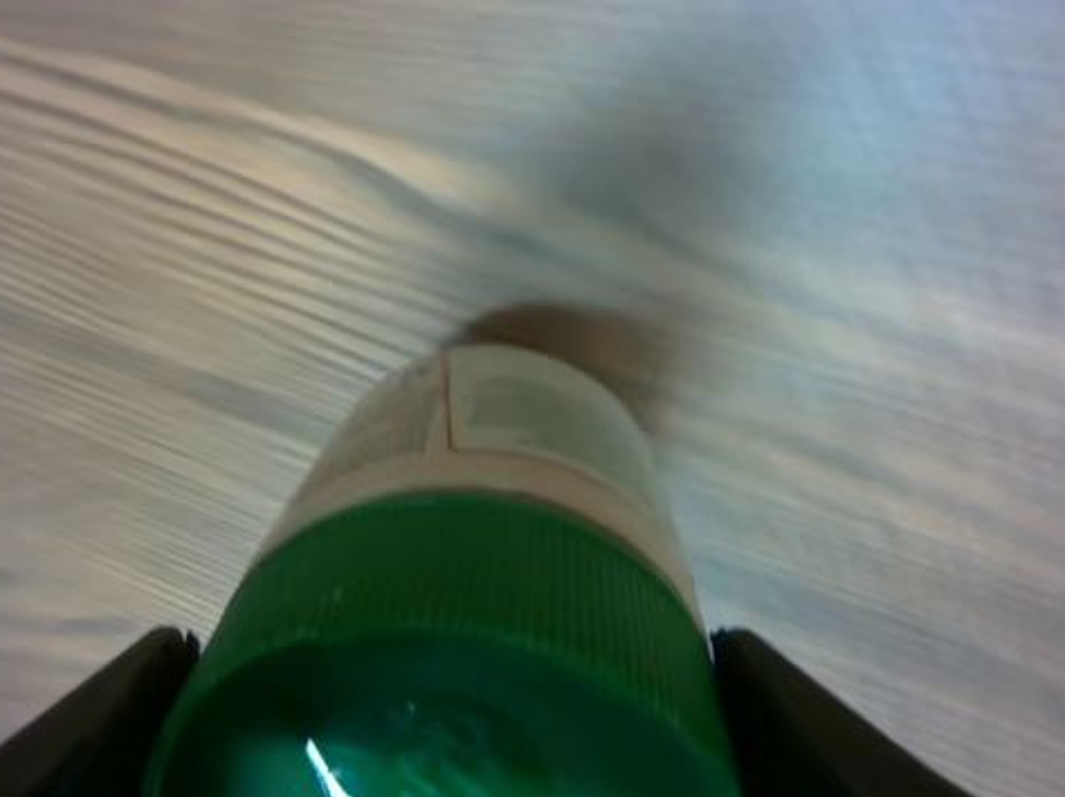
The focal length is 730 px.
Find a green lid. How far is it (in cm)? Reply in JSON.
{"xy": [454, 663], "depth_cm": 6.6}
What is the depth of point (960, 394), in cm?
15.5
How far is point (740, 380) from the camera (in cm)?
16.6
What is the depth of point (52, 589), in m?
0.237
